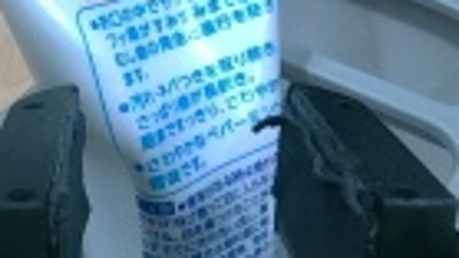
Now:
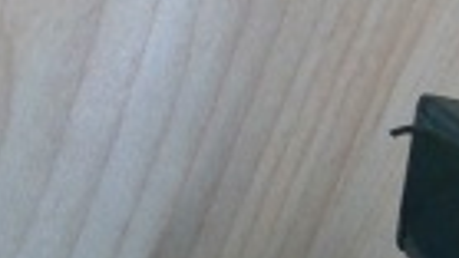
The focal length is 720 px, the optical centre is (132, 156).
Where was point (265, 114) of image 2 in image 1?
out of view
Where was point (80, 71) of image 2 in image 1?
out of view
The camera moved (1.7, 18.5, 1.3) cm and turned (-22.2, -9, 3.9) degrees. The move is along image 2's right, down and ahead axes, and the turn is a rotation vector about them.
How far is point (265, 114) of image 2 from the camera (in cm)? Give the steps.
Same point in image 1: out of view, so can't triangulate
Depth by eye ≈ 14.2 cm
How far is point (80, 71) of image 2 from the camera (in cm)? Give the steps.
Same point in image 1: out of view, so can't triangulate
Depth by eye ≈ 15.3 cm
